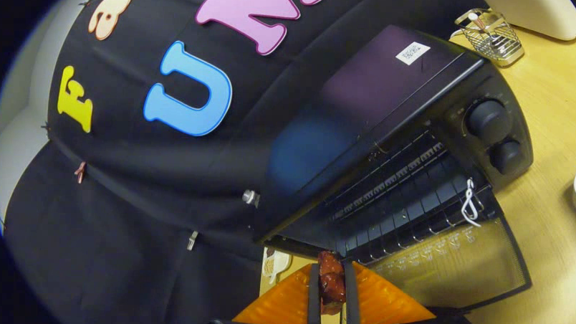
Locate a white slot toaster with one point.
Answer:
[527, 0]

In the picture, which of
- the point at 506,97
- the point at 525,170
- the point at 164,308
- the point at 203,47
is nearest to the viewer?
the point at 506,97

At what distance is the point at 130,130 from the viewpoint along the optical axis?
83.8 cm

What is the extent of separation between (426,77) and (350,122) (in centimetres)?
8.5

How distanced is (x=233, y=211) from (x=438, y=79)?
1.013 m

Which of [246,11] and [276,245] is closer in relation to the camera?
[276,245]

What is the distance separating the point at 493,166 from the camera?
16.4 centimetres

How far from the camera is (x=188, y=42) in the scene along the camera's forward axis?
0.612 metres

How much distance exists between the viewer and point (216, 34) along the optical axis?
1.946 feet

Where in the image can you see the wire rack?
[402,197]

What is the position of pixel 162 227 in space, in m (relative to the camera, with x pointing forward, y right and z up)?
(1.101, -0.694, -0.387)

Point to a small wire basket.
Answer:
(491, 38)

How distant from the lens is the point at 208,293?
3.046 feet

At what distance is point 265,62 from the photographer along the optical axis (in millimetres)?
645

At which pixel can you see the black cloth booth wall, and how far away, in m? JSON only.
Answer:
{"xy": [151, 205], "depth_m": 1.081}

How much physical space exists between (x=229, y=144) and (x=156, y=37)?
1.780 ft

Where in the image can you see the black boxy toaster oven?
(380, 118)

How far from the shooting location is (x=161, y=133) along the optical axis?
84.0 cm

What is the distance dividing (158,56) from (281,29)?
43.5cm

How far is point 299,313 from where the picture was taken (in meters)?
0.080

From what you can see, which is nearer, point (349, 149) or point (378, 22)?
point (349, 149)

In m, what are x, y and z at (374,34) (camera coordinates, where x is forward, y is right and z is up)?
(0.538, 0.222, 0.420)
